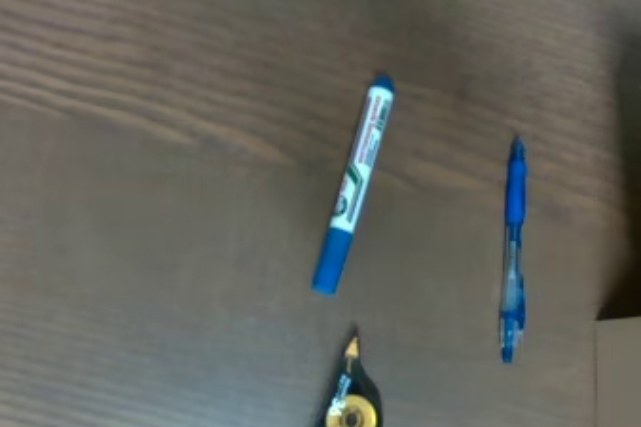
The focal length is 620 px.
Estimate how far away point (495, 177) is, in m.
0.402
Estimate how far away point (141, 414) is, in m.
0.353
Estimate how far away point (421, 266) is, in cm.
38.8
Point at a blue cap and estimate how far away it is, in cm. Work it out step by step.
Position in the image: (334, 251)
Endpoints: (323, 290), (341, 230)
Span in pixels = sqrt((341 - 323)^2 + (290 - 230)^2) = 63 px
Actual span ≈ 3.7 cm
Distance from the camera = focal length * actual span / span in pixels = 620 * 3.7 / 63 = 36.4 cm
